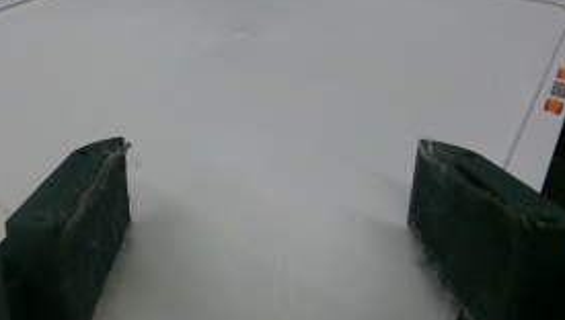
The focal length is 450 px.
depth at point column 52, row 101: 154 millimetres
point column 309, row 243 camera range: 99 millimetres
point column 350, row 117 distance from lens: 158 millimetres
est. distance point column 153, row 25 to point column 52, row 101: 69 millimetres
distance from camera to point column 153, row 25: 203 millimetres
